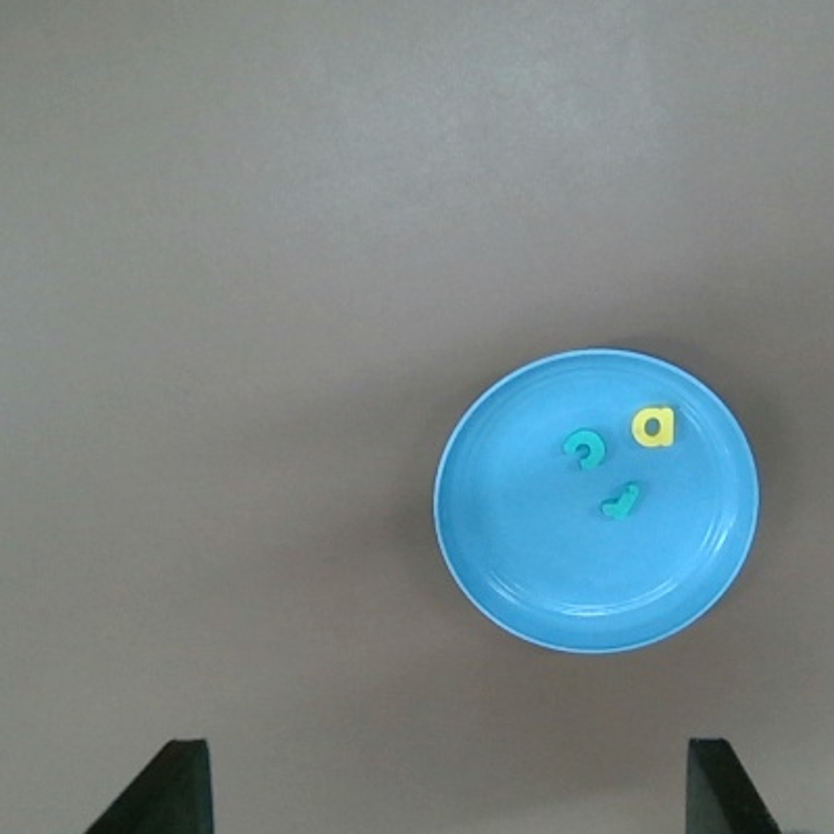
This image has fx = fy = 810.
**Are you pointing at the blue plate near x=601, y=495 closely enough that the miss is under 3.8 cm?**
No

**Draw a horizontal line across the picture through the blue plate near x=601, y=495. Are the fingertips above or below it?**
Below

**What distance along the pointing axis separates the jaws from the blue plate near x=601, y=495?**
Around 13.7 in

